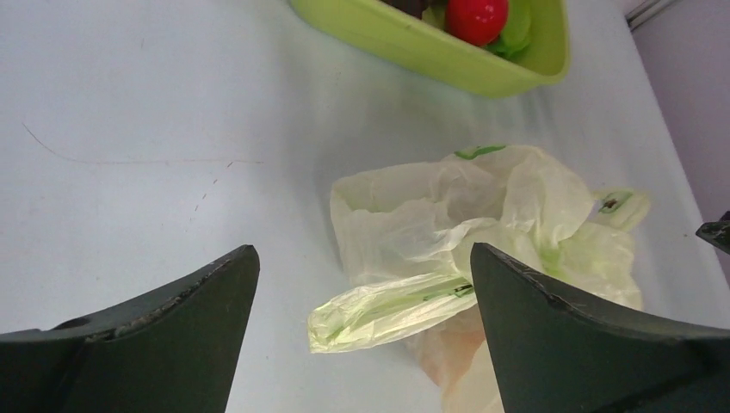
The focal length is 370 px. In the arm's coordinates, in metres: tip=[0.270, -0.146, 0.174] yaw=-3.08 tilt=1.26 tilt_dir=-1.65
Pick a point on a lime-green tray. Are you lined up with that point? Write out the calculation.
Lime-green tray: pixel (363, 21)
Spot straight below the gripper: (279, 300)
Gap right in the image ~ 0.049 m
Gap up in the image ~ 0.258 m
Image right, in the arm's axes = (cos(yaw), sin(yaw)) = (cos(-3.08), sin(-3.08)) = (-0.998, -0.062)
Image up, in the arm's axes = (-sin(yaw), cos(yaw)) = (0.062, -0.998)
Move = gap right * image right + gap up * image up = 0.049 * (-0.998, -0.062) + 0.258 * (0.062, -0.998) = (-0.033, -0.261) m
Target = tip + move = (0.270, -0.146) + (-0.033, -0.261) = (0.237, -0.407) m
Distance to move = sqrt((-0.033)**2 + (-0.261)**2) = 0.263 m
Lined up (within 0.02 m)? 0.263 >= 0.02, so no
